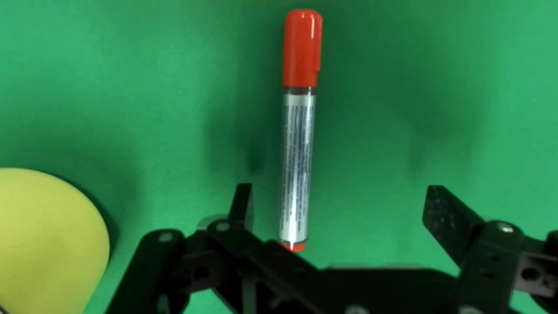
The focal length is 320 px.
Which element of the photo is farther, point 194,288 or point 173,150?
point 173,150

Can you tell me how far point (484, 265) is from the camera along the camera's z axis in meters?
0.09

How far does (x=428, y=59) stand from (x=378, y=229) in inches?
4.30

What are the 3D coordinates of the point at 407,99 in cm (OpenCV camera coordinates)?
(7.5, -3.5, 18.8)

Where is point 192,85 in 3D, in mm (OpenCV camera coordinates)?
(-47, -39, 169)

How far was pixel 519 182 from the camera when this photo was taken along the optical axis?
218mm

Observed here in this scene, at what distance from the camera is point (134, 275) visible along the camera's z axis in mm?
89

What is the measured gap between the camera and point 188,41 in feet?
0.54

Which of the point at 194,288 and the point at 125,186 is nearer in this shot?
the point at 194,288

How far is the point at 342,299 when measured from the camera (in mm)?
73

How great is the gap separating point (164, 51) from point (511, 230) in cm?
16.9

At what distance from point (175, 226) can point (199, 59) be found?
3.85 inches

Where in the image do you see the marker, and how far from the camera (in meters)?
[298, 144], 0.173 meters

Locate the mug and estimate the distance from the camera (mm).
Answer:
(45, 235), 131 mm

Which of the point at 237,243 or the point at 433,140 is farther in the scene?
the point at 433,140

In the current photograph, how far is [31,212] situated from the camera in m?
0.14

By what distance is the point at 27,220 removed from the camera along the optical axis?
0.13 metres

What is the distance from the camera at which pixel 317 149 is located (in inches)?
7.45

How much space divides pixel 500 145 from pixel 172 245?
0.686 feet
